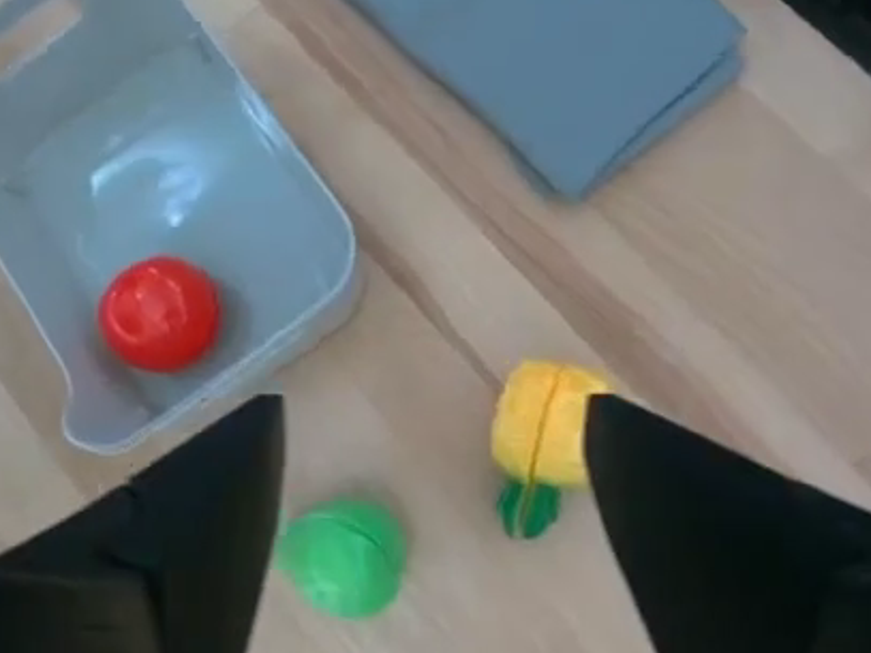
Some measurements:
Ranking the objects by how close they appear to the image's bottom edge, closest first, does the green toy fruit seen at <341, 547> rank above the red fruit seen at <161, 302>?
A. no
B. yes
B
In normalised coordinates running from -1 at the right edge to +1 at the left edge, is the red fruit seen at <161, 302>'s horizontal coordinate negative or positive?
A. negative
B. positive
B
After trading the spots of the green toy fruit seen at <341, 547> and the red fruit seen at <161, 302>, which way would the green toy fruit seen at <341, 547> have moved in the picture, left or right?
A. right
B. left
B
